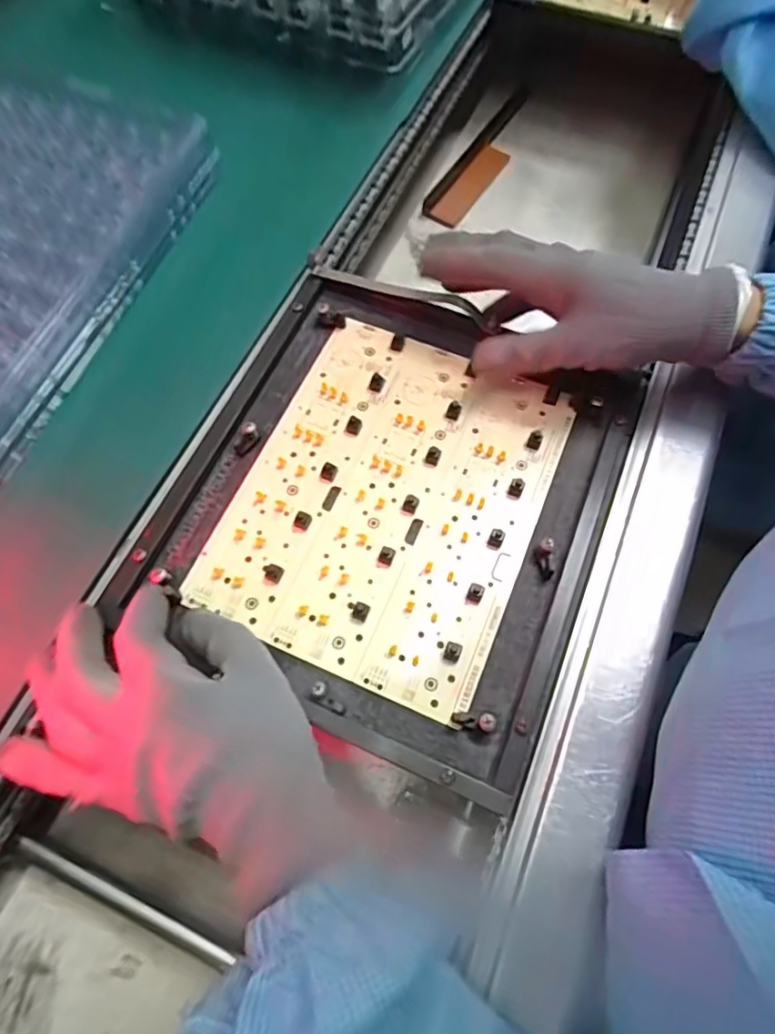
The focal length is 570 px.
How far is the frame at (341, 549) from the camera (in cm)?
33.3
